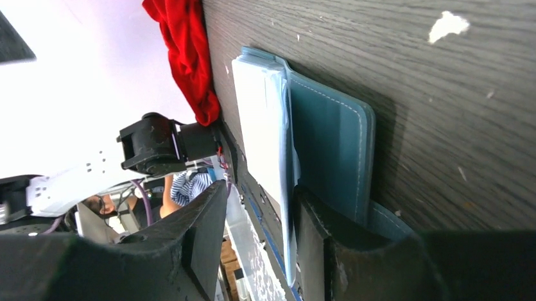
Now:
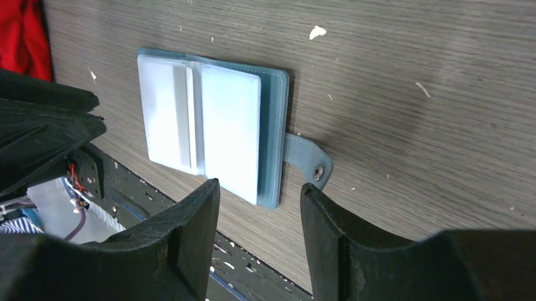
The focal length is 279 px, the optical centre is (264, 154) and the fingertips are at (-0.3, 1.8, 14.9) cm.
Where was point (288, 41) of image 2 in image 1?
[389, 45]
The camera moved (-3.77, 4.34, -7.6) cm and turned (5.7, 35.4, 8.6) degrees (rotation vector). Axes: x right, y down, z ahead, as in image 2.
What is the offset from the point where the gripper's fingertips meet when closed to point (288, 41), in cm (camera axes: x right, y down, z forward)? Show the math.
In image 1: (389, 45)
Lens distortion: small
With the camera's turn undone = (389, 45) rotated by (-5.7, -35.4, -8.6) degrees = (194, 78)
Shift in x = 194 - 288 = -94 px
Pixels from centre = 194 - 264 = -70 px
Depth = (focal length * move right - pixels from centre * move ahead) / shift = (279 * (-3.77) - (-70) * (-7.6)) / (-94) = (-1051.83 - 532) / (-94) = -1583.83 / (-94) = 16.8 cm
Right of the camera = (x - centre x) * depth / focal length = (288 - 264) * 16.8 / 279 = 1.4 cm
Down from the camera = (y - centre y) * depth / focal length = (41 - 154) * 16.8 / 279 = -6.8 cm
Offset = (right, down, depth) - fingertips = (1.4, -6.8, 16.8) - (-0.3, 1.8, 14.9) = (1.7, -8.6, 1.9) cm
Between the fingers? no
